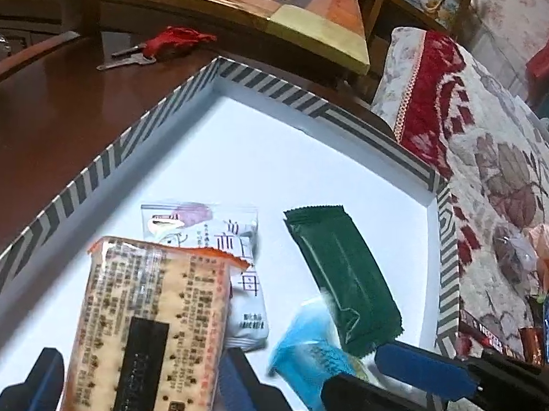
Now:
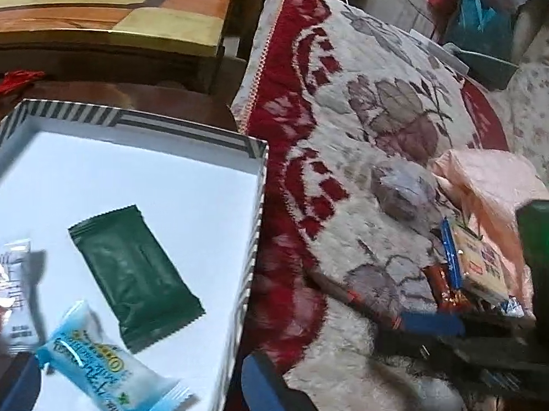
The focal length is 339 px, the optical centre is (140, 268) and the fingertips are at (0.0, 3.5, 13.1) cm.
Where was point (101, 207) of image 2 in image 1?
[304, 199]
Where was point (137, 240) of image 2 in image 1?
[353, 244]
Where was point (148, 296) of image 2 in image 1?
[370, 306]
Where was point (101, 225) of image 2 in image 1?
[316, 218]
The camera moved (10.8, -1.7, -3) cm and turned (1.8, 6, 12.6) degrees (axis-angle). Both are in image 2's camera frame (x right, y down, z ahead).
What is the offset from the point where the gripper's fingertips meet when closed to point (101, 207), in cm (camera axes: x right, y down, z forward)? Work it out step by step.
Match in image 1: (304, 199)
Lens distortion: too large to triangulate
Depth by eye ≈ 24.9 cm
Right of the camera = (x - centre x) · depth / focal length = (101 - 140) · 24.9 / 339 = -2.9 cm
Down from the camera = (y - centre y) · depth / focal length = (207 - 268) · 24.9 / 339 = -4.5 cm
Offset = (right, down, depth) - fingertips = (-2.9, -4.5, 24.9) - (0.0, 3.5, 13.1) = (-2.9, -8.0, 11.8) cm
Between the fingers? no
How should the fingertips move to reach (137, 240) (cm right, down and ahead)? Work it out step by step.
Match in image 1: (353, 244)
Lens distortion: too large to triangulate
Depth by eye ≈ 22.2 cm
Right of the camera = (x - centre x) · depth / focal length = (137 - 140) · 22.2 / 339 = -0.2 cm
Down from the camera = (y - centre y) · depth / focal length = (240 - 268) · 22.2 / 339 = -1.8 cm
Offset = (right, down, depth) - fingertips = (-0.2, -1.8, 22.2) - (0.0, 3.5, 13.1) = (-0.2, -5.3, 9.1) cm
Between the fingers? no
